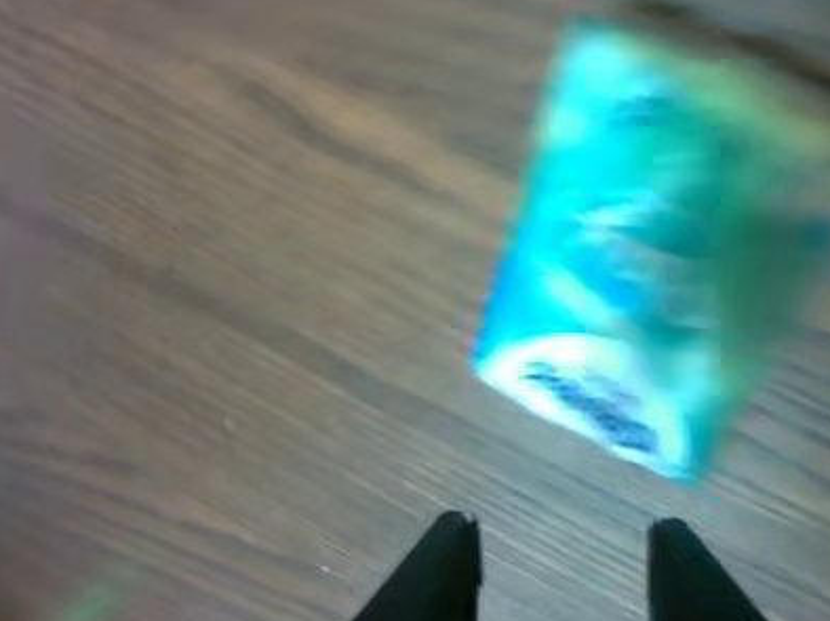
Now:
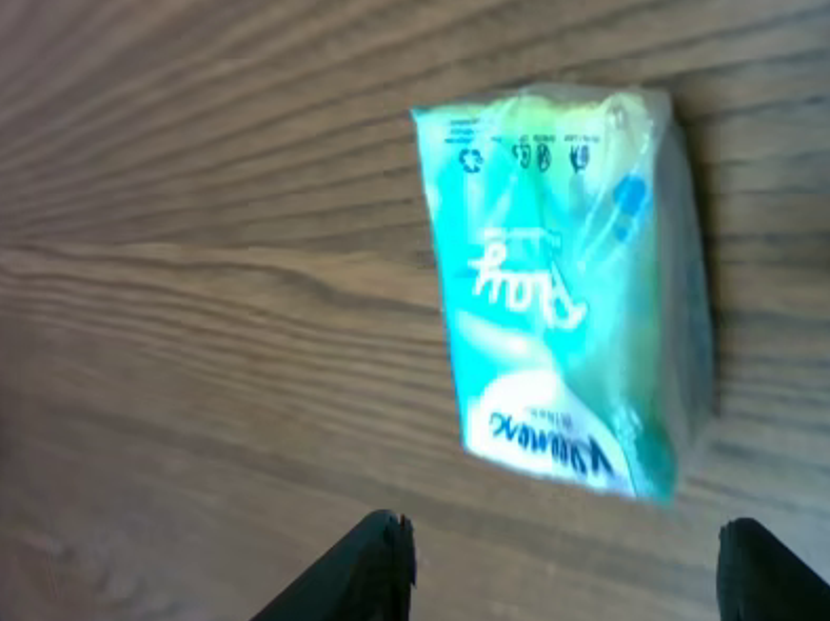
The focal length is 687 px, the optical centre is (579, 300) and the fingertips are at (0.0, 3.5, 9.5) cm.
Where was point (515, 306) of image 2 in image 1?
[619, 274]
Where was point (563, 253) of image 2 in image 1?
[710, 255]
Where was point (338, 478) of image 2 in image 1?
[252, 320]
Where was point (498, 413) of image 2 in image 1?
[542, 362]
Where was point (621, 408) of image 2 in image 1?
[699, 408]
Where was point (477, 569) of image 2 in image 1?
[398, 448]
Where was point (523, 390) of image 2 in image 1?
[587, 353]
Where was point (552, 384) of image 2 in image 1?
[630, 363]
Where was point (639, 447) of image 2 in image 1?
[697, 443]
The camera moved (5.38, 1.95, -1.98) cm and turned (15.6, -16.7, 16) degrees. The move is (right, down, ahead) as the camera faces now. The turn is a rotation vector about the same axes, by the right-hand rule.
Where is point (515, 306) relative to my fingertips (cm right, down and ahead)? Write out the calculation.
In image 1: (619, 274)
Lens distortion: small
Corrected for the turn = (619, 274) rotated by (-15.6, 16.7, -16) degrees = (850, 426)
Disparity in x = 850 − 515 = 335 px
Pixels from centre = 850 − 579 = 271 px
Depth = (focal length × move right − pixels from centre × move ahead) ÷ disparity = (687 × 5.38 − 271 × (-1.98)) ÷ 335 = (3696.06 − (-536.58)) ÷ 335 = 4232.64 ÷ 335 = 12.6 cm
Right of the camera = (x − centre x) × depth ÷ focal length = (515 − 579) × 12.6 ÷ 687 = -1.2 cm
Down from the camera = (y − centre y) × depth ÷ focal length = (306 − 300) × 12.6 ÷ 687 = 0.1 cm
Offset = (right, down, depth) − fingertips = (-1.2, 0.1, 12.6) − (0.0, 3.5, 9.5) = (-1.2, -3.4, 3.1) cm
Would closing now pinch that exact spot? no
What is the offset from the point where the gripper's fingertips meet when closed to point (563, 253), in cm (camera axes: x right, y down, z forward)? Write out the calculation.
In image 1: (710, 255)
Lens distortion: small
Corrected for the turn = (710, 255) rotated by (-15.6, 16.7, -16) degrees = (946, 379)
Disparity in x = 946 − 563 = 383 px
Pixels from centre = 946 − 579 = 367 px
Depth = (focal length × move right − pixels from centre × move ahead) ÷ disparity = (687 × 5.38 − 367 × (-1.98)) ÷ 383 = (3696.06 − (-726.66)) ÷ 383 = 4422.72 ÷ 383 = 11.5 cm
Right of the camera = (x − centre x) × depth ÷ focal length = (563 − 579) × 11.5 ÷ 687 = -0.3 cm
Down from the camera = (y − centre y) × depth ÷ focal length = (253 − 300) × 11.5 ÷ 687 = -0.8 cm
Offset = (right, down, depth) − fingertips = (-0.3, -0.8, 11.5) − (0.0, 3.5, 9.5) = (-0.3, -4.3, 2.0) cm
Would closing now pinch that exact spot? no
